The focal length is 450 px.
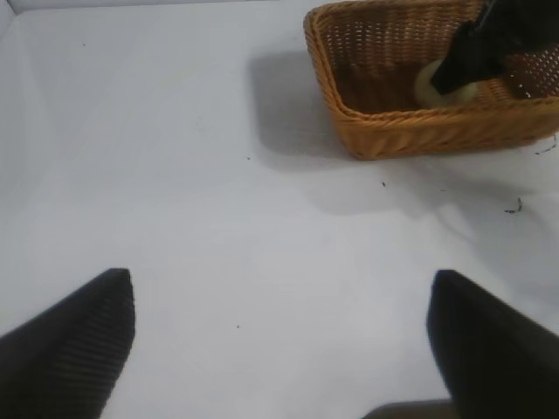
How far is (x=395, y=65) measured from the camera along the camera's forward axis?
514 mm

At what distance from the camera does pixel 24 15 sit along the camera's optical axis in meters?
0.594

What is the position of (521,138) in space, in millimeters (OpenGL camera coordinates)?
(224, 57, -431)

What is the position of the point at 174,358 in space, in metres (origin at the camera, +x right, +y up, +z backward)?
(-0.080, -0.116, -0.327)

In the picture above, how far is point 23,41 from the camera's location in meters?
0.562

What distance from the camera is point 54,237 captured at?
0.390m

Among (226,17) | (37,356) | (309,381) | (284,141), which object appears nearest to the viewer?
(37,356)

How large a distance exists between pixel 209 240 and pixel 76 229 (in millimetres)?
118

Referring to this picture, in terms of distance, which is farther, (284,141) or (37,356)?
(284,141)

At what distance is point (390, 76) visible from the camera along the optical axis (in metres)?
0.504

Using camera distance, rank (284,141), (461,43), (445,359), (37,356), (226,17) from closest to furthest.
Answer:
(37,356) < (445,359) < (461,43) < (284,141) < (226,17)

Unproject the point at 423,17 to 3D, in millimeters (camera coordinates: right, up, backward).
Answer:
(149, 194, -490)

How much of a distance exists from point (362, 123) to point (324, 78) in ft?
0.196

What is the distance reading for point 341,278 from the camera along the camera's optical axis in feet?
1.191

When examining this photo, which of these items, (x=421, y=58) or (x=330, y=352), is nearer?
(x=330, y=352)

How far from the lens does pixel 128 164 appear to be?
0.439 m

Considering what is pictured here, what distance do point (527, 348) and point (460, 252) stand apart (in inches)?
12.32

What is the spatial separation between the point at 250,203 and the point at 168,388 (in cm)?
16.6

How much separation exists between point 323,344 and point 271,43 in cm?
37.5

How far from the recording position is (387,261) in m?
0.373

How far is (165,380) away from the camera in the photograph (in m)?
0.318

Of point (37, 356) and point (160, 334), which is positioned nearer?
point (37, 356)

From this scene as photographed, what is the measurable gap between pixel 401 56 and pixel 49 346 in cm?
50.1
